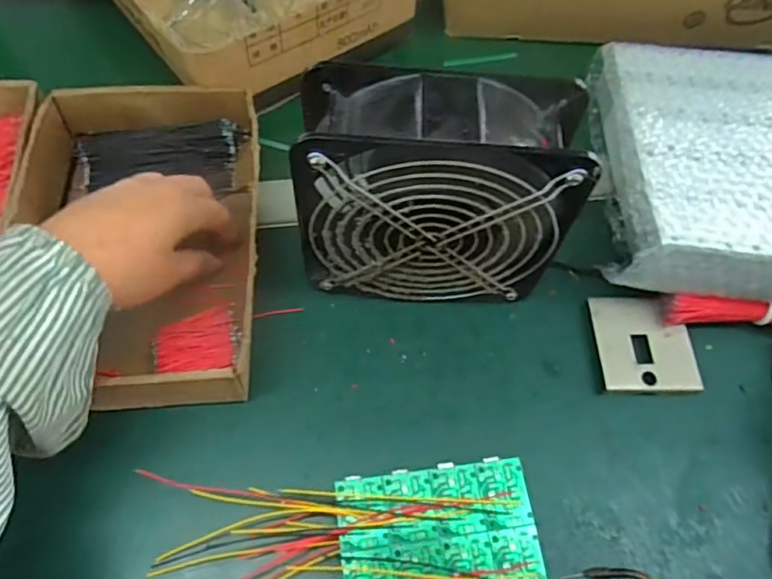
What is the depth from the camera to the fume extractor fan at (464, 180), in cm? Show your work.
Edge pixels: (291, 172), (601, 172)
Physical size across the view ≈ 18.1 cm
Size in the image = 601 - 291 = 310 px
Focal length ≈ 570 px
Distance from the camera = focal length × physical size / size in the image = 570 × 18.1 / 310 = 33.3 cm
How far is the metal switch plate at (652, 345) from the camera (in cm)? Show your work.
Edge pixels: (587, 300), (703, 389)
Physical size across the view ≈ 9.6 cm
Size in the image = √((703 - 587)² + (389 - 300)²) = 146 px
Distance from the camera = focal length × physical size / size in the image = 570 × 9.6 / 146 = 37.5 cm
